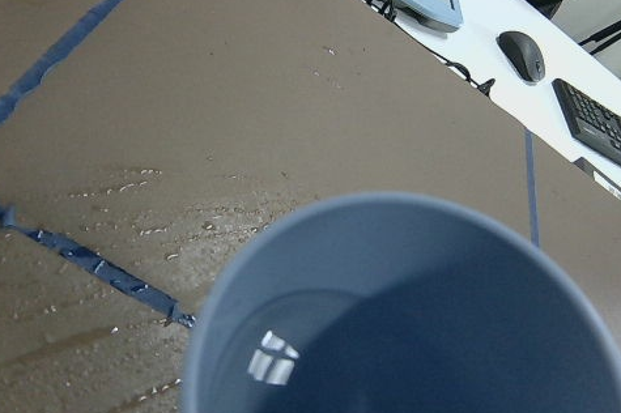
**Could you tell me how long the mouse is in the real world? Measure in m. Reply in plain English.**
Measured along its longest side, the mouse is about 0.098 metres.

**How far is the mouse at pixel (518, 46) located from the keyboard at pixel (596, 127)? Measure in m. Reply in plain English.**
The Euclidean distance from the mouse at pixel (518, 46) to the keyboard at pixel (596, 127) measures 0.194 metres.

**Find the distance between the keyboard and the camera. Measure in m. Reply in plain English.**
The keyboard lies at roughly 1.033 metres from the camera.

